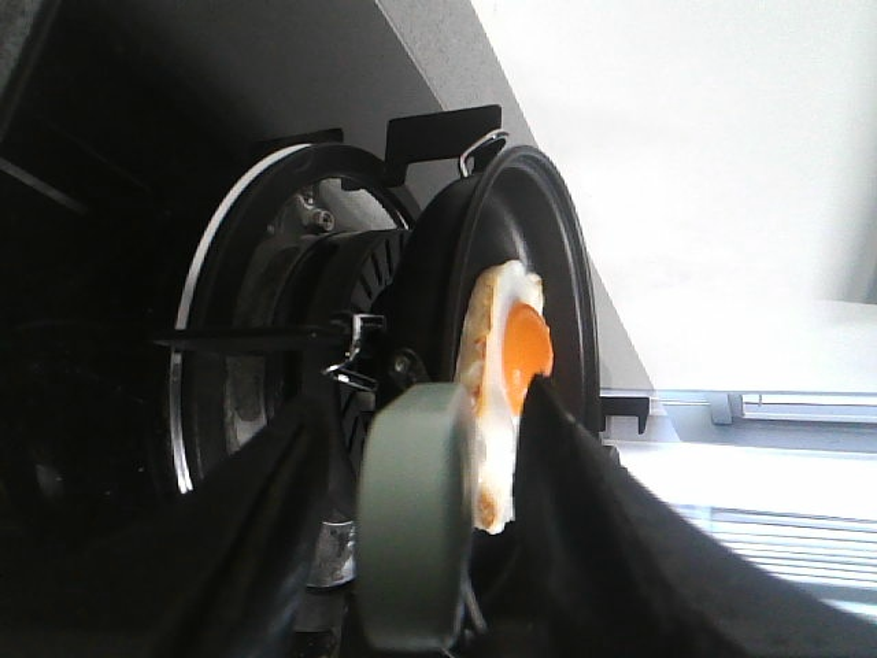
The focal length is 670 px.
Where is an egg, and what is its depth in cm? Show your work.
Location: (507, 350)
Edge pixels: (477, 527), (521, 264)
Size in pixels = sqrt((521 - 477)^2 + (527 - 264)^2) = 267 px
Real size: about 10.1 cm
Depth = focal length * real size / size in pixels = 670 * 10.1 / 267 = 25.3 cm
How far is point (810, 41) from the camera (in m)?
0.427
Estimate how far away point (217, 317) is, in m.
0.198
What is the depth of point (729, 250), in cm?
70.8
